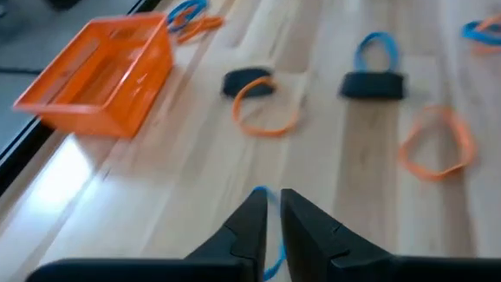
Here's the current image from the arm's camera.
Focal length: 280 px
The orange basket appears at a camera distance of 33.9cm.
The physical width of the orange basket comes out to 11.8cm.
